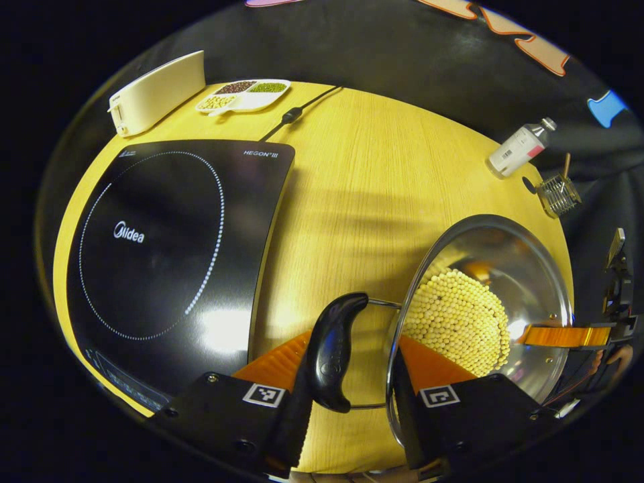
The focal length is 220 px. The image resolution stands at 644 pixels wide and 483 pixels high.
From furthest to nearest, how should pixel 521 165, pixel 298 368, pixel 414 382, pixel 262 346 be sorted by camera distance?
pixel 521 165 → pixel 262 346 → pixel 298 368 → pixel 414 382

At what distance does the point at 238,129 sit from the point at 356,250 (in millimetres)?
265

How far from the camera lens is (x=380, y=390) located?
157 mm

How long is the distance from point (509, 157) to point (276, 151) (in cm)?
39.1

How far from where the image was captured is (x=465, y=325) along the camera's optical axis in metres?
0.171

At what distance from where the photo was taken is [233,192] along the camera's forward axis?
16.8 centimetres

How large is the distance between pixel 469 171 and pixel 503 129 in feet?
0.775

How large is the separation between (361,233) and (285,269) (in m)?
0.088

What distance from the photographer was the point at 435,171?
0.919 feet

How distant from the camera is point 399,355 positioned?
0.101m

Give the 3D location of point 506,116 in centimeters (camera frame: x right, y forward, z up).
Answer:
(39.4, 26.2, 33.3)

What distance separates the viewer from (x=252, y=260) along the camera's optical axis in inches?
5.91

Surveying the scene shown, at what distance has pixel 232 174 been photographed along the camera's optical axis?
6.88 inches

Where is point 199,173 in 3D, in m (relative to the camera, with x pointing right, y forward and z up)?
(-0.118, 0.170, 0.072)

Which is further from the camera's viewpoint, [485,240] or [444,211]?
[444,211]

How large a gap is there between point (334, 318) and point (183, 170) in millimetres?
201

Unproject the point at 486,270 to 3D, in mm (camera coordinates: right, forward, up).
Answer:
(183, 189, -38)

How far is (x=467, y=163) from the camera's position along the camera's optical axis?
0.299 metres

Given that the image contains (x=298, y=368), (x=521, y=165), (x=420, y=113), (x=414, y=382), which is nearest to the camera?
(x=414, y=382)

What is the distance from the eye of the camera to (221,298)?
0.137 metres

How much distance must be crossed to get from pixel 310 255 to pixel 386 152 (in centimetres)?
20.5

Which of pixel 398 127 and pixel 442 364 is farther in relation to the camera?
pixel 398 127

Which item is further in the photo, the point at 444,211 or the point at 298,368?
the point at 444,211
